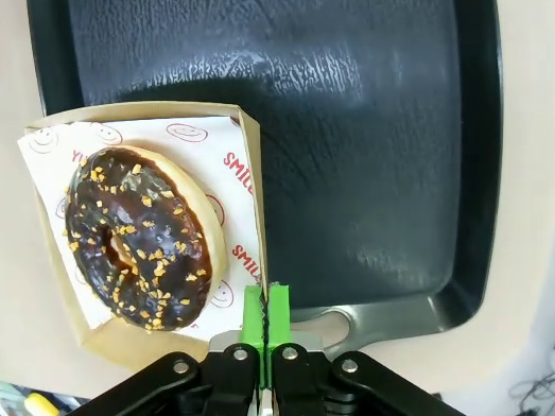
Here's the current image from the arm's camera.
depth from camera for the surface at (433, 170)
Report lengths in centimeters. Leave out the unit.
24.5
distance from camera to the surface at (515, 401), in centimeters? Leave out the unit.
152.6
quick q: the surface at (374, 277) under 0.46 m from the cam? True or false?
True.
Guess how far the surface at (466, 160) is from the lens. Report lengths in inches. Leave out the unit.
9.4
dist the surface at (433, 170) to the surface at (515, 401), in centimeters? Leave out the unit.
198.1
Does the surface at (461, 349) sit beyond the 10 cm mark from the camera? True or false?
True.
